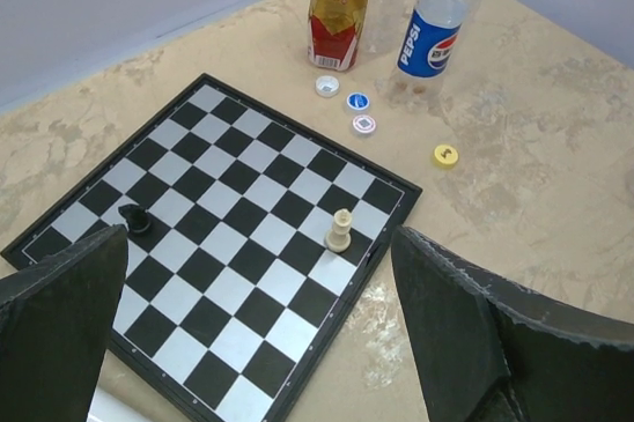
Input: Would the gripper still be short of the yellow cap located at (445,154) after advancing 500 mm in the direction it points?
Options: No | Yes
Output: No
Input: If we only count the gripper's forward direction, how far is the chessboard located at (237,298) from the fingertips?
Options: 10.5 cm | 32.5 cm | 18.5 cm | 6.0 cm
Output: 10.5 cm
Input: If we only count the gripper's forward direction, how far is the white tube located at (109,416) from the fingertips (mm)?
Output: 5 mm
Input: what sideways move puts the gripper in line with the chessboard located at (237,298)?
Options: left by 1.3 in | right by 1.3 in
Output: left by 1.3 in
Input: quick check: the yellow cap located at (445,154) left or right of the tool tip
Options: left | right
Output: right
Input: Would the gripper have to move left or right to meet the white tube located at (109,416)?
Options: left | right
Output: left
